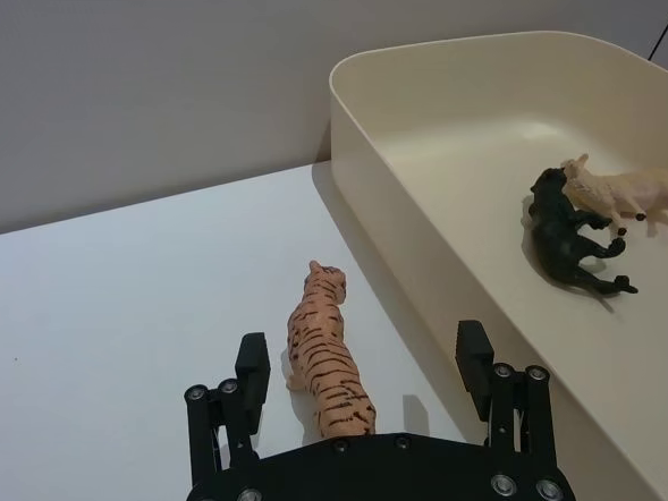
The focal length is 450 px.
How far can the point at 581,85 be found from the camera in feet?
1.213

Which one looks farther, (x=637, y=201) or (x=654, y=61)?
(x=654, y=61)

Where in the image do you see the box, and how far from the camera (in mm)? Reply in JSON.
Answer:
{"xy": [454, 111], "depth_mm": 347}

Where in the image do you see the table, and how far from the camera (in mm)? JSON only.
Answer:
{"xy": [101, 315], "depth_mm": 233}

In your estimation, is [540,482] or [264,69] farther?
[264,69]

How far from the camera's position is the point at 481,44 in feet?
1.037

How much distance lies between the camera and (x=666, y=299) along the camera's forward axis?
28.3 centimetres

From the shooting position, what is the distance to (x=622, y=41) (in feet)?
1.306

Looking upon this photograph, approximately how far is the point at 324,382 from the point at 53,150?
0.206 meters

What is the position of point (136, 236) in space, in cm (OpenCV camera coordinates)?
(-11.9, -0.8, 26.9)

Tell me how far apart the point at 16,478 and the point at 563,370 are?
263 mm

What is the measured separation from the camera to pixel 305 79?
0.291 m

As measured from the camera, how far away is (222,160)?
12.15 inches

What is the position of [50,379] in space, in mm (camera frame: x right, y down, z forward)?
(-133, 60, 207)

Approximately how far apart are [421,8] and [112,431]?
11.74 inches

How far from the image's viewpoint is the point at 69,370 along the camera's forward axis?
0.211m

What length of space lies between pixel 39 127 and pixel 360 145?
0.174 meters

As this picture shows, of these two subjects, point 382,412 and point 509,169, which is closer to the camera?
point 382,412

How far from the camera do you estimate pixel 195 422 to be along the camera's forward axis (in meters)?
0.142
